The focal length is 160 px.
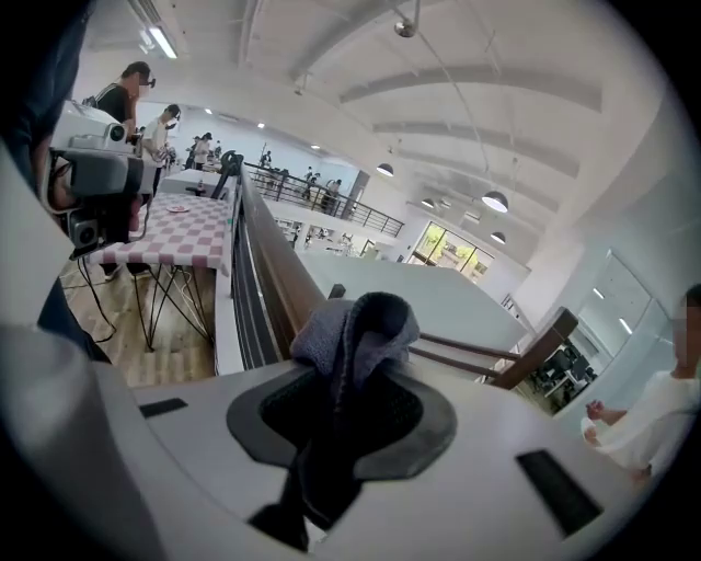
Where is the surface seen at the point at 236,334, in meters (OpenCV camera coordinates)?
(-0.762, 0.388, 0.961)

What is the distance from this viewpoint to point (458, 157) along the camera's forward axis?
320.9 cm

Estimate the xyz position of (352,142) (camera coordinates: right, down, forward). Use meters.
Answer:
(0.092, -3.961, 4.102)

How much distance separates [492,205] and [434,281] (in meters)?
2.336

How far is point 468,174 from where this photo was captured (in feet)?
10.975

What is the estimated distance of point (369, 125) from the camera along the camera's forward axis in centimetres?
383.7

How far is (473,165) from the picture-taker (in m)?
3.146

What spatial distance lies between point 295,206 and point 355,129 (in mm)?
2901

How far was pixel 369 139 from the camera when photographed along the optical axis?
13.606 ft

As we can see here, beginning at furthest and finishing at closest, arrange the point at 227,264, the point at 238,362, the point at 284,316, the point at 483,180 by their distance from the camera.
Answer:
the point at 483,180 > the point at 238,362 > the point at 227,264 > the point at 284,316

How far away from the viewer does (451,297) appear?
1330mm

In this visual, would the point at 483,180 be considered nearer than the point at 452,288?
No

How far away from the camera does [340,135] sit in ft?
12.672

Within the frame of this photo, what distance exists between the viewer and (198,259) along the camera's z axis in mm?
519

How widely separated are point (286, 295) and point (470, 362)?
1622 mm

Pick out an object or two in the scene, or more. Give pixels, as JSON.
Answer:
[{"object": "handrail", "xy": [268, 262]}, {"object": "cloth", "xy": [356, 327]}]

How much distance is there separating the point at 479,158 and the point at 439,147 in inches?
40.43

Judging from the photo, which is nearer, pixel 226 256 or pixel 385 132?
pixel 226 256
